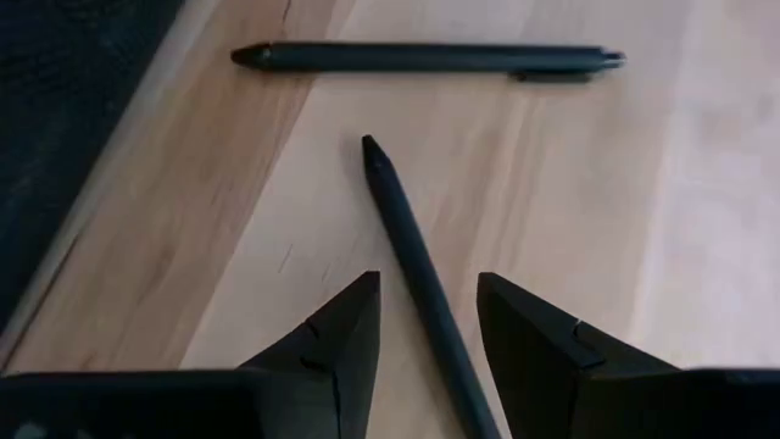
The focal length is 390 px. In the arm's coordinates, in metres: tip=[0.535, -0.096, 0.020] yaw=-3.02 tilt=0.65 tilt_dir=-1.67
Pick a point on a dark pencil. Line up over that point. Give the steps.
Dark pencil: pixel (423, 284)
Where the gripper would land: (422, 291)
Gap right in the picture ≈ 0.000 m
Gap up in the picture ≈ 0.003 m
Picture right, in the arm's axes = (cos(yaw), sin(yaw)) = (cos(-3.02), sin(-3.02)) = (-0.993, -0.121)
Picture up, in the arm's axes = (-sin(yaw), cos(yaw)) = (0.121, -0.993)
Move = gap right * picture right + gap up * picture up = 0.000 * (-0.993, -0.121) + 0.003 * (0.121, -0.993) = (0.000, -0.003) m
Target = tip + move = (0.535, -0.096) + (0.000, -0.003) = (0.535, -0.099) m
Length of the move = sqrt(0.000^2 + (-0.003)^2) = 0.003 m
Lined up to begin with (within 0.02 m)? 0.003 < 0.02, so yes
